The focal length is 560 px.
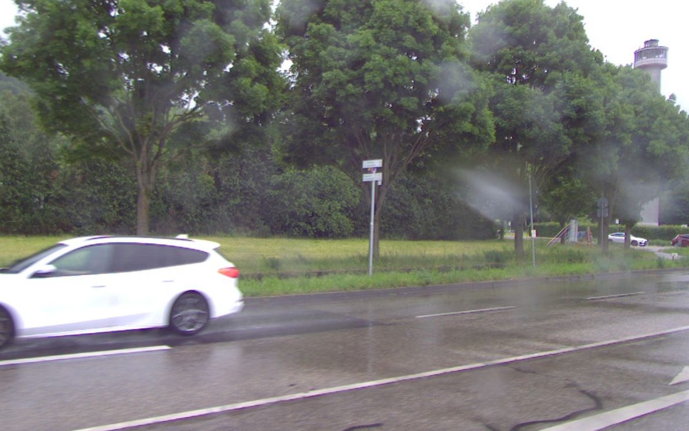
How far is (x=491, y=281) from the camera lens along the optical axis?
17.6m

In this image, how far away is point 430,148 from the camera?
2332cm

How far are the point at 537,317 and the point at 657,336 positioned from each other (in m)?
2.07

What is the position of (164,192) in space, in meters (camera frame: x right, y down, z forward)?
(-15.79, -1.94, 48.28)

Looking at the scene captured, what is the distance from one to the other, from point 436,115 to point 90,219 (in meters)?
31.1

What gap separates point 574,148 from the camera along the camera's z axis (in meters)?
27.0

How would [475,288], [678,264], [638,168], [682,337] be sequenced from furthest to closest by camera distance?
[638,168] → [678,264] → [475,288] → [682,337]

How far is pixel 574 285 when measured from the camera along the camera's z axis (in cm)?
2116

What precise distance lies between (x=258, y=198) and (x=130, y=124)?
32.9m

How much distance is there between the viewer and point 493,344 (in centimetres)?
782

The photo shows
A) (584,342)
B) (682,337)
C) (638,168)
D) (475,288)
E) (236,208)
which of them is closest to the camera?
(584,342)

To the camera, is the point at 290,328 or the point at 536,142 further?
the point at 536,142

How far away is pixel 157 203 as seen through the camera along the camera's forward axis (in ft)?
153

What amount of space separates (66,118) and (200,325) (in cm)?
991

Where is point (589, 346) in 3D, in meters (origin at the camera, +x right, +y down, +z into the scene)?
(3.30, 1.71, 7.91)

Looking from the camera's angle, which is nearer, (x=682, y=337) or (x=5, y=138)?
(x=682, y=337)

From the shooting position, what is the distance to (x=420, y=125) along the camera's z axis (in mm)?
21583

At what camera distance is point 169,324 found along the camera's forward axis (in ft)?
26.6

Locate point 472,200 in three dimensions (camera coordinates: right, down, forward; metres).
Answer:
(15.53, -1.77, 70.50)

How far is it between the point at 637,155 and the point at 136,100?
88.6 feet

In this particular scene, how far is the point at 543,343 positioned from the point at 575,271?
14.2 m

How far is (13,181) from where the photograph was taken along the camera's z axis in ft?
132

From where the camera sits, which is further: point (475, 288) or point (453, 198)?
point (453, 198)
